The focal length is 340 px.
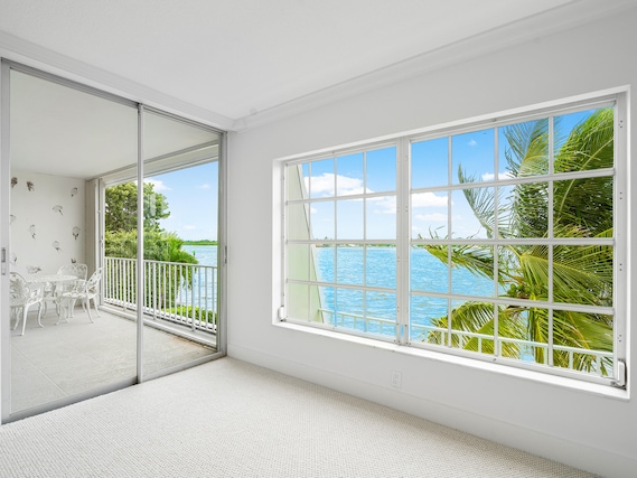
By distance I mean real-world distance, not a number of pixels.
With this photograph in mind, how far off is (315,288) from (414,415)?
1.38 metres

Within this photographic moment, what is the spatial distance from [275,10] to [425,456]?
8.54ft

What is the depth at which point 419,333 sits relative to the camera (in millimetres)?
2585

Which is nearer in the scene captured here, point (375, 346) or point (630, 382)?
point (630, 382)

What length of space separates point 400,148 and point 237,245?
1.89 metres

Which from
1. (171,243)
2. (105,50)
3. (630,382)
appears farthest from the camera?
(171,243)

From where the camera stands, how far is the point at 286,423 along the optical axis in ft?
7.35

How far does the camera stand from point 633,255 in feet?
5.73

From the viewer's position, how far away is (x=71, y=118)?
254 centimetres

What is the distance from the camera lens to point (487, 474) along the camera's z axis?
180 centimetres

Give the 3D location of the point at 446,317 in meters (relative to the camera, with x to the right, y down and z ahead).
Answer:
(1.01, 0.62, 2.71)

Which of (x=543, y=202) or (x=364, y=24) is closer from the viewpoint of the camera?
(x=364, y=24)

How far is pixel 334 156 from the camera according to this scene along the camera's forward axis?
2.97 meters

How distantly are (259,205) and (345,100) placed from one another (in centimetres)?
128

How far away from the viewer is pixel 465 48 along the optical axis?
7.04ft

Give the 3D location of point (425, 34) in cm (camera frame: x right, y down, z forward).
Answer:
(65, -124, 207)

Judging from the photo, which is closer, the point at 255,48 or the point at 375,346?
the point at 255,48

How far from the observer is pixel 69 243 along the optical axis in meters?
2.48

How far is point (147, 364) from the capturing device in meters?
2.93

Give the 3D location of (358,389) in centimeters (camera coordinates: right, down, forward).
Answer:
(31, 117, 266)

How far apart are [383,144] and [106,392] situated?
9.63ft

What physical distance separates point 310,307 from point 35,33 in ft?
9.08

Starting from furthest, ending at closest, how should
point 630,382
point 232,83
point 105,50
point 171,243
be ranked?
point 171,243
point 232,83
point 105,50
point 630,382
